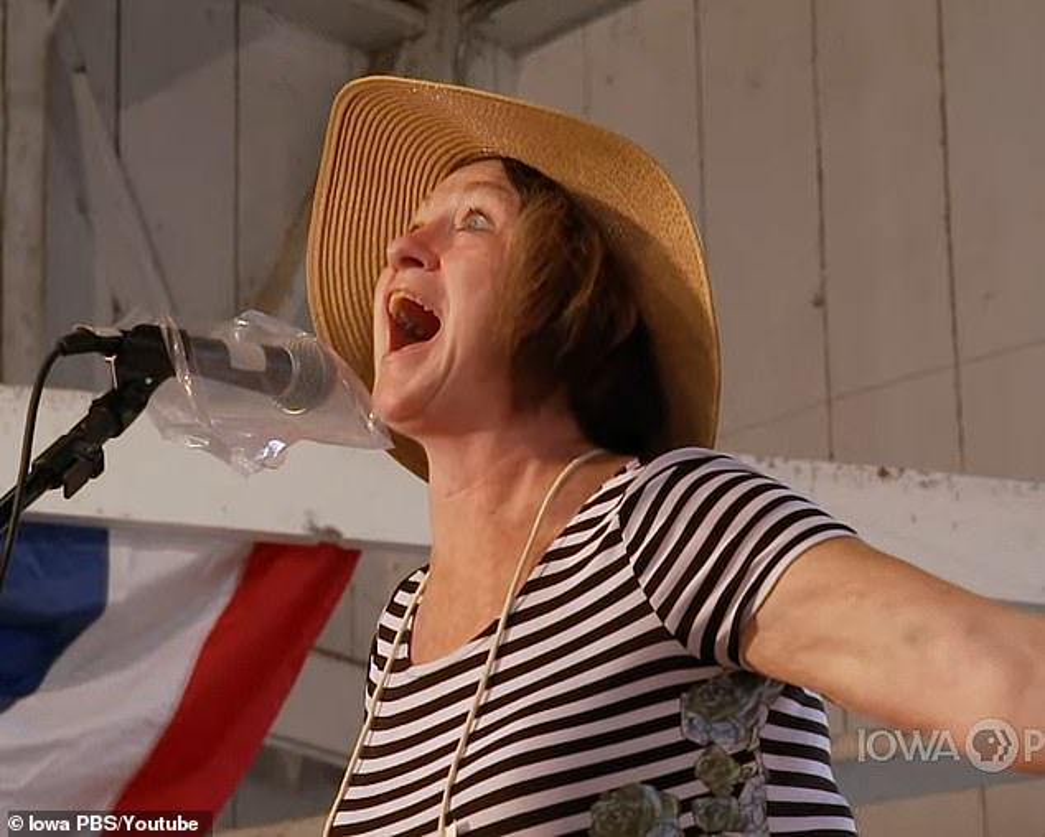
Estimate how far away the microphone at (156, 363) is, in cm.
277.4
